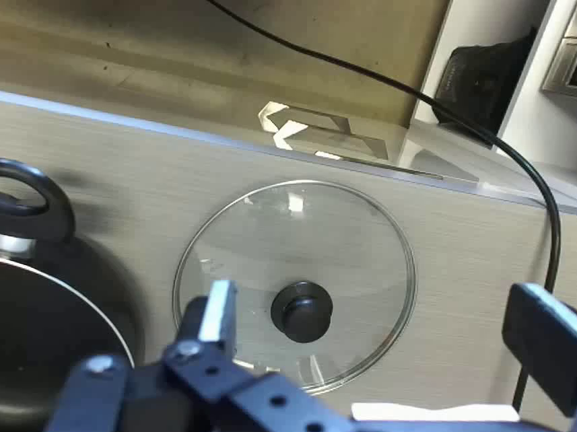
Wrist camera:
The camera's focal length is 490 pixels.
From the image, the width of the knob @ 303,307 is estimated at 5.9 cm.
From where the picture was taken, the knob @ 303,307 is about 48.0 cm away.
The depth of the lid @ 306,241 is 48.3 cm.
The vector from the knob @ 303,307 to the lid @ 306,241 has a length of 6.4 cm.
